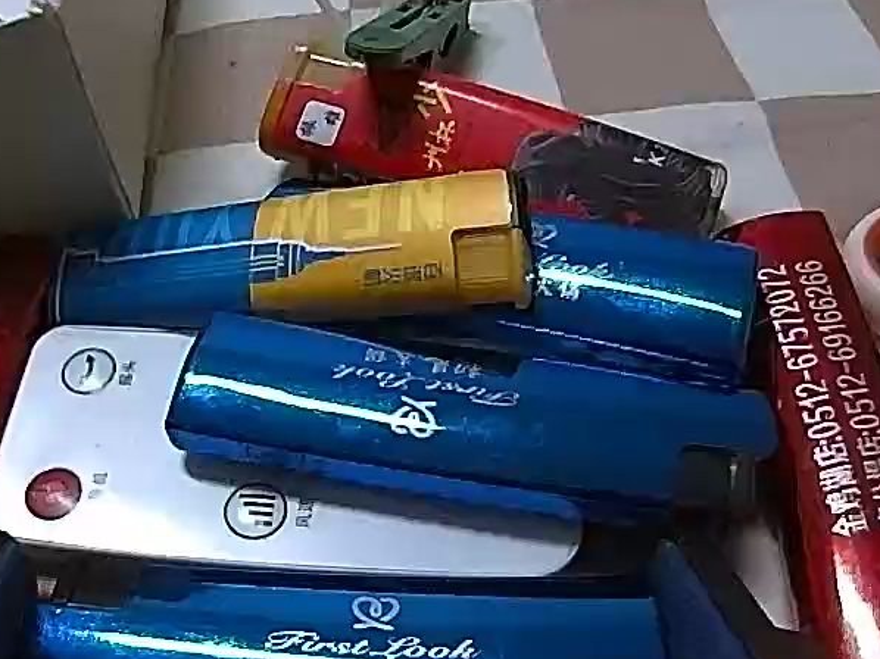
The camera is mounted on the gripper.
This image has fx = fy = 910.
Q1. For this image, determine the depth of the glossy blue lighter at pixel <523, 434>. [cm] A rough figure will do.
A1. 11 centimetres

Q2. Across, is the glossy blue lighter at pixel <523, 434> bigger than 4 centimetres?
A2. no

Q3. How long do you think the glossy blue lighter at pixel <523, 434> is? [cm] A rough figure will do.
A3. 7 centimetres

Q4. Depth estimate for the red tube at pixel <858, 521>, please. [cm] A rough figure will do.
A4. 10 centimetres

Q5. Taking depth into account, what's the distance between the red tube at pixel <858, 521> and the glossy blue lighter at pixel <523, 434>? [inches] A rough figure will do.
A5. 2 inches

